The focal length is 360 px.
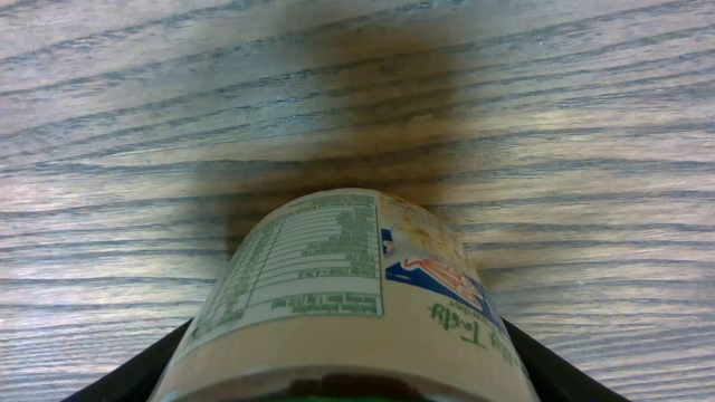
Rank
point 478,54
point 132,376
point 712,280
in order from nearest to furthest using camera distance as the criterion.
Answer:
point 132,376 → point 478,54 → point 712,280

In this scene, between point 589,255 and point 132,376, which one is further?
point 589,255

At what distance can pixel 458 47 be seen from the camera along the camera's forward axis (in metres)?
0.081

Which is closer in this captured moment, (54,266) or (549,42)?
(549,42)

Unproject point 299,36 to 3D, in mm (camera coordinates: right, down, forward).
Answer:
(-12, -36, 80)

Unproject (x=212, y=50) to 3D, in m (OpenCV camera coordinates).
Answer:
(-0.032, -0.034, 0.081)

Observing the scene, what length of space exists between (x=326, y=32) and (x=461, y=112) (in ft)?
0.118

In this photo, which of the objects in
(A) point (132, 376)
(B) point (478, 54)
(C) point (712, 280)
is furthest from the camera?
(C) point (712, 280)

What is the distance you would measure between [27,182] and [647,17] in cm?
15.5

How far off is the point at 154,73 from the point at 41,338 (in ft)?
0.322

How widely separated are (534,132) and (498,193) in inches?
0.68

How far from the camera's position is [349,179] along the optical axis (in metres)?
0.093

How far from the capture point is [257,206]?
3.79 inches

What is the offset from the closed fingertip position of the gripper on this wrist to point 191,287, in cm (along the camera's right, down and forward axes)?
(-4.8, -0.9, 1.2)

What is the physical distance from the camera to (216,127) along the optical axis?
0.088 m

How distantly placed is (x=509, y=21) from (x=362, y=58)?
33 millimetres

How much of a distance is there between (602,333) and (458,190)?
0.069 meters

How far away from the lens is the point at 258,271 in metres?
0.070

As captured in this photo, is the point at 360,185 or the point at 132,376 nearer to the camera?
the point at 132,376

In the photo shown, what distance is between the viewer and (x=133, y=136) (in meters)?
0.089

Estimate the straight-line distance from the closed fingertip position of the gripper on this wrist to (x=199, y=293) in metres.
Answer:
0.048

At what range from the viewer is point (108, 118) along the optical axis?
88 mm

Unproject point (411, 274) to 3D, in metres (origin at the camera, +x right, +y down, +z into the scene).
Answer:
(0.010, 0.013, 0.066)

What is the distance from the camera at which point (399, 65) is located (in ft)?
0.270

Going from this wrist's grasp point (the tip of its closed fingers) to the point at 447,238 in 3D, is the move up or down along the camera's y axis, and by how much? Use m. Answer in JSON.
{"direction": "up", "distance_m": 0.025}

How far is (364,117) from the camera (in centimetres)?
8.7

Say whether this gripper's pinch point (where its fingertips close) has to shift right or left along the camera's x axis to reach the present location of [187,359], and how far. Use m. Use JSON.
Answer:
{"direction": "left", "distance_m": 0.027}
